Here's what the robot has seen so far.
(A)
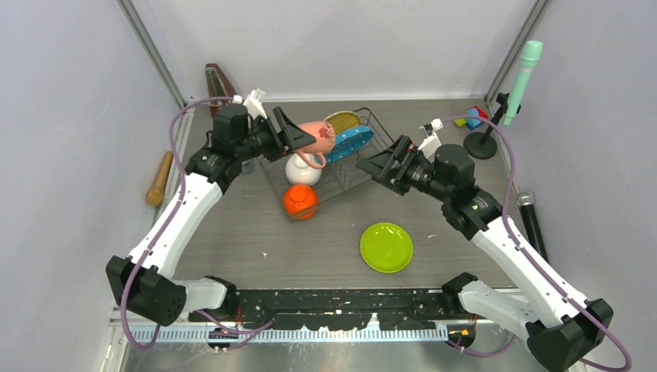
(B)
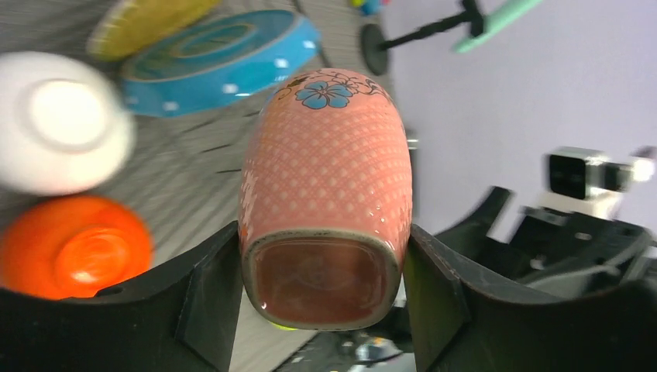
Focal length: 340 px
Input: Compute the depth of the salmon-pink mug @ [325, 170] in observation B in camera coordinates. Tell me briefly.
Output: In camera coordinates, the salmon-pink mug @ [325, 170] in observation B has a depth of 10.7 centimeters.
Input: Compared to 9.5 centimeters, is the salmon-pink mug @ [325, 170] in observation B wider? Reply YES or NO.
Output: NO
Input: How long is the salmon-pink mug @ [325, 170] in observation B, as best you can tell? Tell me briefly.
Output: End to end, the salmon-pink mug @ [325, 170] in observation B spans about 11.2 centimeters.
